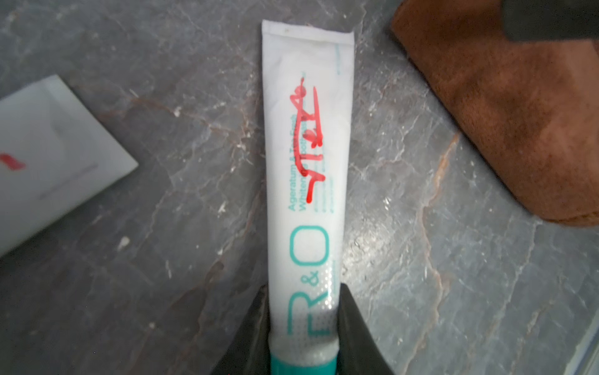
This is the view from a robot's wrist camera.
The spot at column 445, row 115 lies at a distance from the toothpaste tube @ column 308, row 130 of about 4 inches.
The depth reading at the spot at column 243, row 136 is 4 inches.
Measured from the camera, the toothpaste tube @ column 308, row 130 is 4 inches away.
